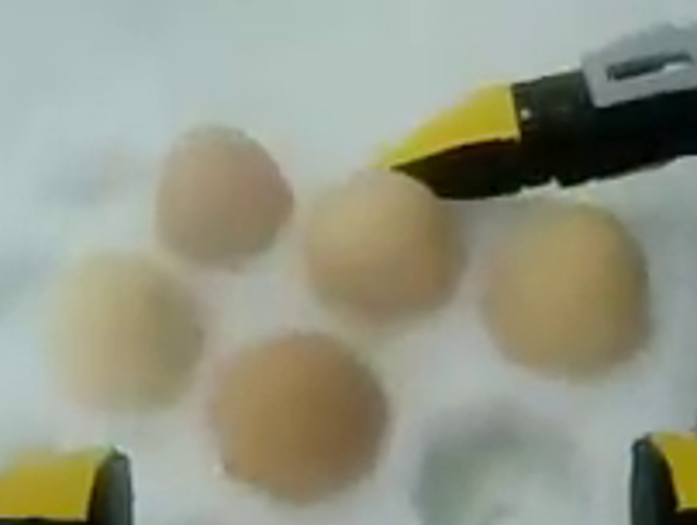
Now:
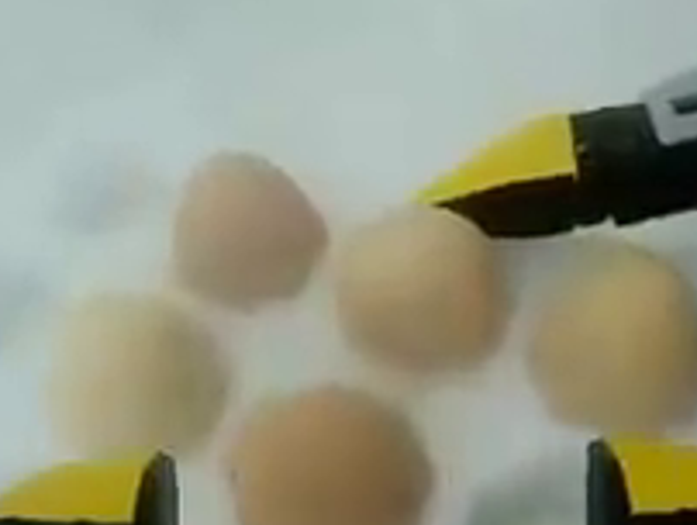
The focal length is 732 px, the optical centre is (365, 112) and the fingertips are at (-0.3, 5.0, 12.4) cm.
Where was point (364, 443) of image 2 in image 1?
[330, 384]
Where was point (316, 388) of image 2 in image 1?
[287, 336]
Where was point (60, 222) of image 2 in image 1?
[49, 200]
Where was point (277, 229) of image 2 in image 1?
[249, 196]
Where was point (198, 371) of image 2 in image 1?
[179, 328]
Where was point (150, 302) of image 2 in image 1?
[137, 263]
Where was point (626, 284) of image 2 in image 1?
[570, 238]
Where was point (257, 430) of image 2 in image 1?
[235, 375]
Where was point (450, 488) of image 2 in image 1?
[407, 421]
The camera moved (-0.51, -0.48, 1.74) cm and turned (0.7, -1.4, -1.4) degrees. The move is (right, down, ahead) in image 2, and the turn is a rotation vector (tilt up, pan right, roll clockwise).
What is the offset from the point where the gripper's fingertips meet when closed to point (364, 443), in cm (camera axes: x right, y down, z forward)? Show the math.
Match in image 1: (330, 384)
Lens distortion: too large to triangulate
Depth ≈ 13.3 cm
Right of the camera ≈ 0.0 cm
Down from the camera ≈ 6.5 cm
Offset = (right, down, depth) − fingertips = (0.0, 6.5, 13.3) − (-0.3, 5.0, 12.4) = (0.3, 1.5, 0.9) cm
Between the fingers? maybe
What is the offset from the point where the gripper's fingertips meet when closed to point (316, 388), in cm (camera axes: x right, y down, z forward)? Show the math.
Match in image 1: (287, 336)
Lens distortion: too large to triangulate
Depth ≈ 14.5 cm
Right of the camera ≈ -1.0 cm
Down from the camera ≈ 5.8 cm
Offset = (right, down, depth) − fingertips = (-1.0, 5.8, 14.5) − (-0.3, 5.0, 12.4) = (-0.7, 0.8, 2.1) cm
Between the fingers? no
